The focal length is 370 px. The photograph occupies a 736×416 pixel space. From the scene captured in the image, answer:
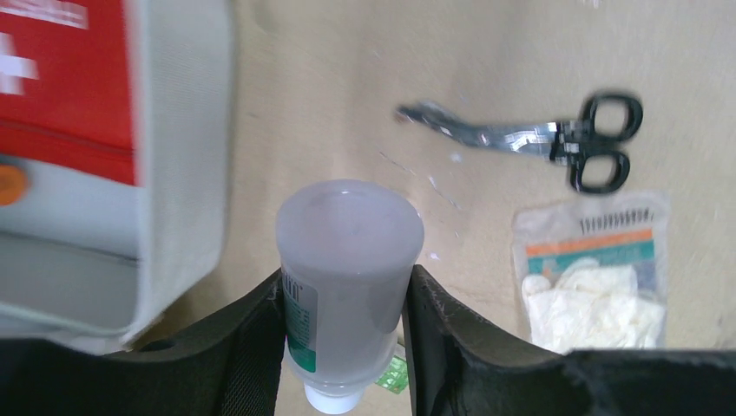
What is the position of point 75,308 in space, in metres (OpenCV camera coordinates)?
(-0.187, 0.061, 0.231)

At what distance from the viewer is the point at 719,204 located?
23.1 cm

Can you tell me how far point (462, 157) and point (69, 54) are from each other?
0.247 meters

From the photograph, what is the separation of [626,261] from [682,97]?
10.6 centimetres

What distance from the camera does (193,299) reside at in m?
0.303

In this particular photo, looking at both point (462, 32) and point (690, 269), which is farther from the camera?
point (690, 269)

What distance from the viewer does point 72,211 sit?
281 mm

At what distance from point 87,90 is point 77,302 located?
0.439 feet

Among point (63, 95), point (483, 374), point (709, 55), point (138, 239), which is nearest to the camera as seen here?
point (483, 374)

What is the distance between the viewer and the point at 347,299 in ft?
0.352

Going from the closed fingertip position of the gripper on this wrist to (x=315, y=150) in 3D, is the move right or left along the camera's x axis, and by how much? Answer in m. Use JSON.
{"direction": "left", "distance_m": 0.031}

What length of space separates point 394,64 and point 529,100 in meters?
0.085

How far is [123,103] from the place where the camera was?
8.92 inches

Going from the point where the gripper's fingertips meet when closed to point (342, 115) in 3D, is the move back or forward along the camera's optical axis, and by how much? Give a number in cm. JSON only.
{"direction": "forward", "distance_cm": 9.4}

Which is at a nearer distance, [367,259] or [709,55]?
[367,259]

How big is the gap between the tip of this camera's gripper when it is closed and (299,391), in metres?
0.223

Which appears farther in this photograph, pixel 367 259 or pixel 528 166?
pixel 528 166

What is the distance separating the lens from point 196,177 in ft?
0.722

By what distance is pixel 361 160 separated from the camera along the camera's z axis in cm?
25.0

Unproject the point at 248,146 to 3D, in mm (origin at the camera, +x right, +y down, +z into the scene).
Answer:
(-86, -45, 256)

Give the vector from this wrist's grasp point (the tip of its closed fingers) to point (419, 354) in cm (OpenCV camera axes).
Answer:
(2.3, 2.1, -2.8)

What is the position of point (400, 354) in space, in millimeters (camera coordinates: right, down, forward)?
(20, 106, 278)

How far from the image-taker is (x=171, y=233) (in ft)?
0.683

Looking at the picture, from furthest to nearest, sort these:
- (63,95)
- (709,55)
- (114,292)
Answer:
(114,292), (63,95), (709,55)

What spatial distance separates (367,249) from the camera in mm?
109

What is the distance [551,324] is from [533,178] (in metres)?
0.105

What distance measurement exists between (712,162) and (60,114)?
40.8cm
